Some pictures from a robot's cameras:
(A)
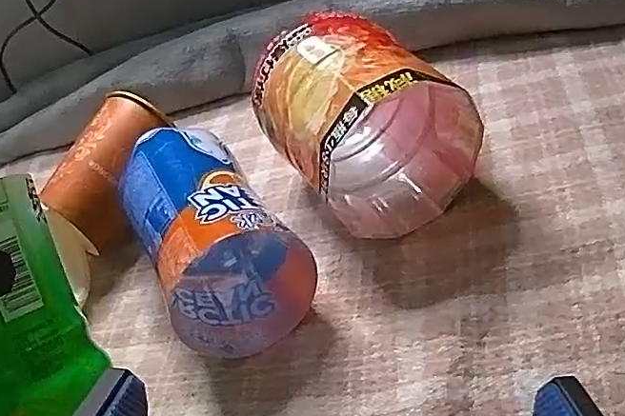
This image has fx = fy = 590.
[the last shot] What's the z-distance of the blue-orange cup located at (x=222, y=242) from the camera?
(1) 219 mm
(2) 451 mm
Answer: 1
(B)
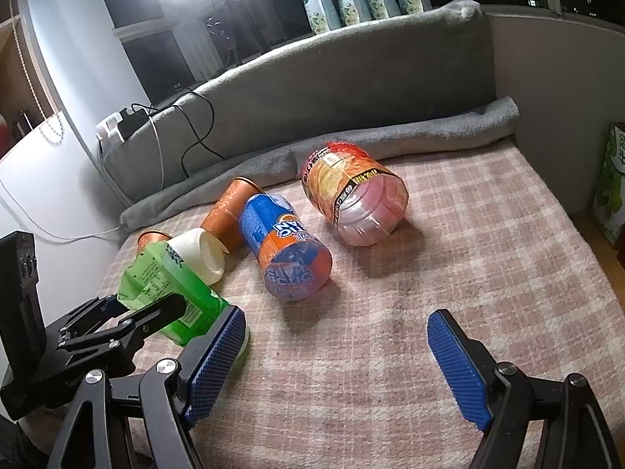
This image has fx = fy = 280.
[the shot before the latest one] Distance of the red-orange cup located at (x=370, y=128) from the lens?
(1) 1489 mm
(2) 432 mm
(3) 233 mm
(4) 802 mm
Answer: 3
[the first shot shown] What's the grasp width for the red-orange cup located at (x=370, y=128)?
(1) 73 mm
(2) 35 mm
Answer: 1
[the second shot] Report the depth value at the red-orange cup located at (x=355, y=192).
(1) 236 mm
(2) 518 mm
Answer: 1
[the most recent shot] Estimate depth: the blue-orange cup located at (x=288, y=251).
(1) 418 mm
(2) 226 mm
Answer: 2
